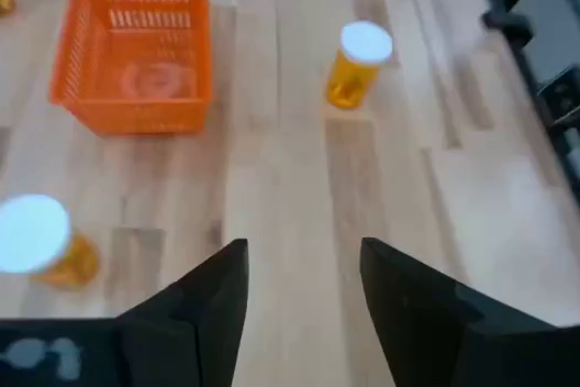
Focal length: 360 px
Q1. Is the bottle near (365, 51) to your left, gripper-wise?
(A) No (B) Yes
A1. (A)

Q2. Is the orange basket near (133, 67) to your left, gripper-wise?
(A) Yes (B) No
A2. (A)

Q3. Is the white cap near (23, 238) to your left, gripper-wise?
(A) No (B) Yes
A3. (B)

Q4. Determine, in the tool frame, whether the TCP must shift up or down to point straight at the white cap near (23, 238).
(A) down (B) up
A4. (A)

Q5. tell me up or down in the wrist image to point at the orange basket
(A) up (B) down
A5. (A)

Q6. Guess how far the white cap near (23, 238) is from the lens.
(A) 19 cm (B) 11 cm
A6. (A)

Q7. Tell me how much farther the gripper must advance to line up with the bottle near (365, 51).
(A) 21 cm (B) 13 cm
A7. (A)

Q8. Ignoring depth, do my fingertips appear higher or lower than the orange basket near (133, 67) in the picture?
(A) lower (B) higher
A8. (A)

